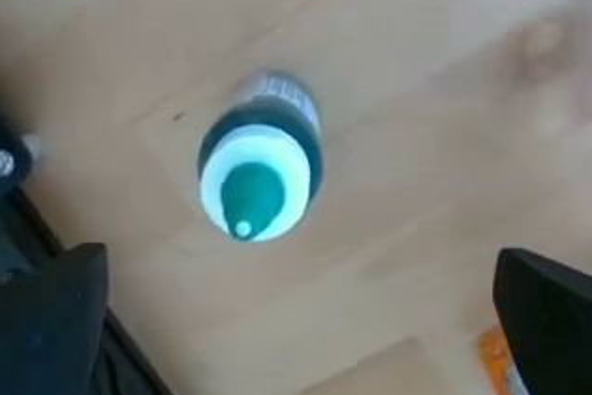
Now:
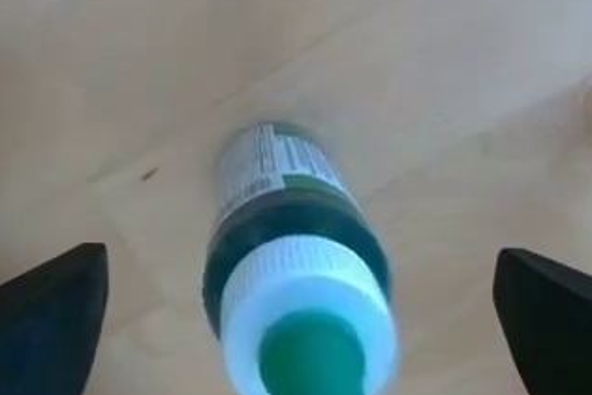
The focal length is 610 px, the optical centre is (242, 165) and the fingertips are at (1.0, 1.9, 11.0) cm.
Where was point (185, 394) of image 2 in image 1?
[216, 289]
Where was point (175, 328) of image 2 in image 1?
[205, 236]
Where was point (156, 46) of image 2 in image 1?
[181, 16]
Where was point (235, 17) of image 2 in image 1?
out of view
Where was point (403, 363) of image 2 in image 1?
[379, 265]
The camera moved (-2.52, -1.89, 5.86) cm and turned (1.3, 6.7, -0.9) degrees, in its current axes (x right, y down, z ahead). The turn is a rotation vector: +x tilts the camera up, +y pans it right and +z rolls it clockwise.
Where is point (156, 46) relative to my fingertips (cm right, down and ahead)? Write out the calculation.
Same point in image 1: (181, 16)
Lens distortion: small
Corrected for the turn = (181, 16) rotated by (-1.3, -6.7, 0.9) degrees = (111, 26)
Parallax in x = 111 - 156 = -45 px
Pixels from centre = 111 - 242 = -131 px
Depth = (focal length * move right - pixels from centre * move ahead) / parallax = (610 * (-2.52) - (-131) * 5.86) / (-45) = (-1537.2 - (-767.66)) / (-45) = -769.54 / (-45) = 17.1 cm
Right of the camera = (x - centre x) * depth / focal length = (156 - 242) * 17.1 / 610 = -2.4 cm
Down from the camera = (y - centre y) * depth / focal length = (46 - 165) * 17.1 / 610 = -3.3 cm
Offset = (right, down, depth) - fingertips = (-2.4, -3.3, 17.1) - (1.0, 1.9, 11.0) = (-3.4, -5.2, 6.1) cm
Between the fingers? no
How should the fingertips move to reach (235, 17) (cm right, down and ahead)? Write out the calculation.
Same point in image 1: out of view, so can't triangulate
Depth ~ 17.3 cm
Right of the camera = (x - centre x) * depth / focal length = (235 - 242) * 17.3 / 610 = -0.2 cm
Down from the camera = (y - centre y) * depth / focal length = (17 - 165) * 17.3 / 610 = -4.2 cm
Offset = (right, down, depth) - fingertips = (-0.2, -4.2, 17.3) - (1.0, 1.9, 11.0) = (-1.2, -6.1, 6.3) cm
Between the fingers? no
